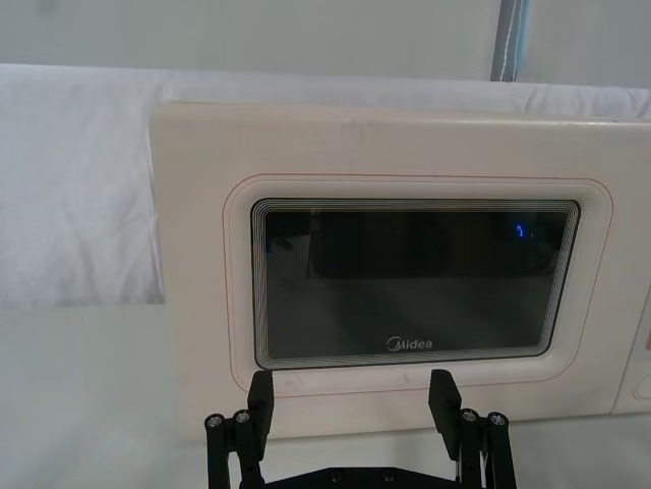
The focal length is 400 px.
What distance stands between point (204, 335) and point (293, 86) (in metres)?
0.399

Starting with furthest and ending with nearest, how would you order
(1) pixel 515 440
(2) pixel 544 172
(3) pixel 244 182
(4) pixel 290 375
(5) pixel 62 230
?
(5) pixel 62 230, (1) pixel 515 440, (4) pixel 290 375, (2) pixel 544 172, (3) pixel 244 182

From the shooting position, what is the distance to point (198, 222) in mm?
241

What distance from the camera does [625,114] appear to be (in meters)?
0.629

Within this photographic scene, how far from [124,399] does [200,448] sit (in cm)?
10.0

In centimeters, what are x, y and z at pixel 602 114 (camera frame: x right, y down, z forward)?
(42.7, -20.4, 62.2)

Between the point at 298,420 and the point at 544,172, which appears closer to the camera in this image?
the point at 544,172

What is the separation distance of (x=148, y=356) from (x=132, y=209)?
0.241 m

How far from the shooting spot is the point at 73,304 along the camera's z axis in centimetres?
59.8

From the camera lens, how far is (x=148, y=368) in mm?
406

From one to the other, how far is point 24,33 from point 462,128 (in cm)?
83.7

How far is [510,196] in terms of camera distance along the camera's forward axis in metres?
0.263

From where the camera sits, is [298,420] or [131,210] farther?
[131,210]

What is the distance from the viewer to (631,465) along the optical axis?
304 millimetres

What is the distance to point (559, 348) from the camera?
313 mm

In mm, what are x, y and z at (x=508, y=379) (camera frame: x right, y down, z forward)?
(140, 105, 313)

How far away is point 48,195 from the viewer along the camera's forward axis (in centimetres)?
55.2

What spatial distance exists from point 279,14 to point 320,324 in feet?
2.254

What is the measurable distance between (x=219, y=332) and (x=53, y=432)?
0.619 feet

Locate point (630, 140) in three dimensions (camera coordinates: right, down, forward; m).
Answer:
(0.197, -0.069, 0.260)

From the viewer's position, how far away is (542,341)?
12.34 inches

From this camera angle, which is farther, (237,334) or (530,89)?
(530,89)

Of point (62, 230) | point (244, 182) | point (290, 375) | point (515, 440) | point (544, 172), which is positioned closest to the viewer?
point (244, 182)
